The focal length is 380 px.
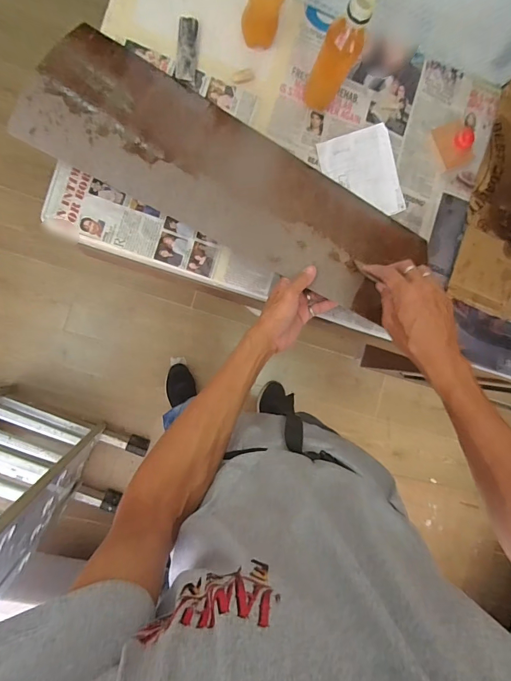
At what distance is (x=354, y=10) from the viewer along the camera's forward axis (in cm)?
43.9

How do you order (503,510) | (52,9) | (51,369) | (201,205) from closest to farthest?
(503,510), (201,205), (51,369), (52,9)

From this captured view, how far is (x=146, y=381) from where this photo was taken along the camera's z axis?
1.348 meters

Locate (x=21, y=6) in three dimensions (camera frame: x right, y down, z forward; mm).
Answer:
(-879, -1254, 1417)

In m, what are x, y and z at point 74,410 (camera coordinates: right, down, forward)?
(-0.617, 0.238, 1.285)

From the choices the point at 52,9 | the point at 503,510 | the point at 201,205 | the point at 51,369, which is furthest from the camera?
the point at 52,9

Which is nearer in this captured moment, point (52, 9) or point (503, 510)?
point (503, 510)

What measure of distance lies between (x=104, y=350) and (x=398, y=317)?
113.3 centimetres

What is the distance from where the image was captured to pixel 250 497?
37.4cm

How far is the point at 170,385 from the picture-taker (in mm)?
1348

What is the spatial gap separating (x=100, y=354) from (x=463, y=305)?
3.717 ft

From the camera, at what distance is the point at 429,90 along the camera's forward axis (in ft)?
2.124

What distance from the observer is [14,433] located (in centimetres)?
118.0

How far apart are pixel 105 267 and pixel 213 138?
2.932 ft

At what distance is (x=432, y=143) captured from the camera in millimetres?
637

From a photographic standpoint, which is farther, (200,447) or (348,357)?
(348,357)

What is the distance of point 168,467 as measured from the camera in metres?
0.386

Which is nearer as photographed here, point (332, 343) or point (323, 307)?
point (323, 307)

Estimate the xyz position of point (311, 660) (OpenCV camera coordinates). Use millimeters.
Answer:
(27, 155, 183)

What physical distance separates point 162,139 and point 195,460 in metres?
0.430

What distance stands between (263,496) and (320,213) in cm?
41.0

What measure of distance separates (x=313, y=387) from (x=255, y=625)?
128.6cm

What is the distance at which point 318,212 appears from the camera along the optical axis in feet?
1.872
